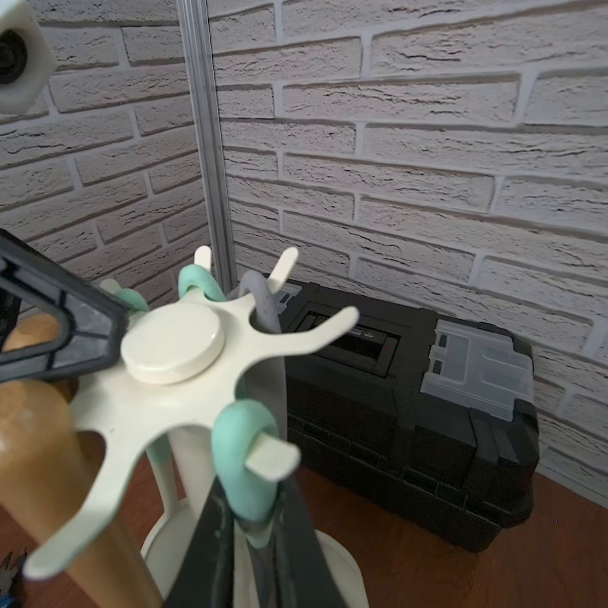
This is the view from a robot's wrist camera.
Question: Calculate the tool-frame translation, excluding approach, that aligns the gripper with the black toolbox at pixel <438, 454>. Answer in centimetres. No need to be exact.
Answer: 18 right, 19 down

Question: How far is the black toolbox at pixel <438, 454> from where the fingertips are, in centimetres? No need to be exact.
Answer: 31

